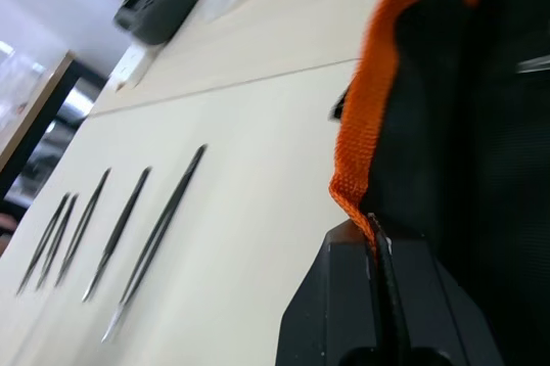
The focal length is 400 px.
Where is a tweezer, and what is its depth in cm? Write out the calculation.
Position in the image: (162, 224)
Edges: (105, 341), (200, 146)
Apparent size = √((200 - 105)² + (341 - 146)²) = 217 px
True size ≈ 13.6 cm
Distance from the camera = focal length · true size / apparent size = 400 · 13.6 / 217 = 25.1 cm
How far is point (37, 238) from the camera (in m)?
0.448
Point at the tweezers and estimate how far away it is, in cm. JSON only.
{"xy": [89, 209], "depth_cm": 37.7}
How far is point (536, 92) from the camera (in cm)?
12.3
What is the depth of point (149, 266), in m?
0.245
